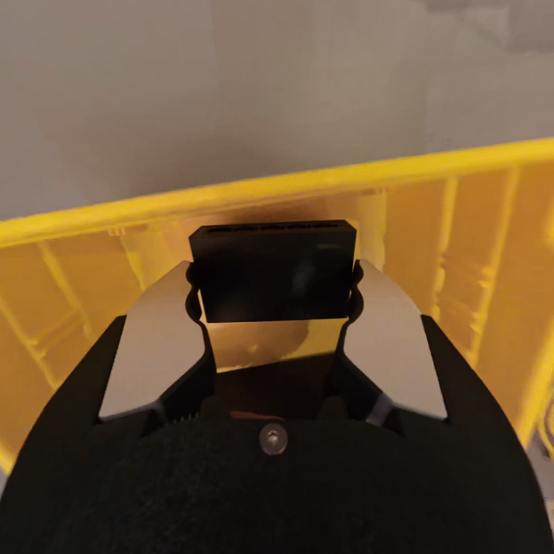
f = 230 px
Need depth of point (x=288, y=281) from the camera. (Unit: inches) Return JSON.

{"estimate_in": 4.9}

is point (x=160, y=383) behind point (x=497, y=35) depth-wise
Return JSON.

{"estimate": false}

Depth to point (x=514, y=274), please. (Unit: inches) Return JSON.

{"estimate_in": 3.6}

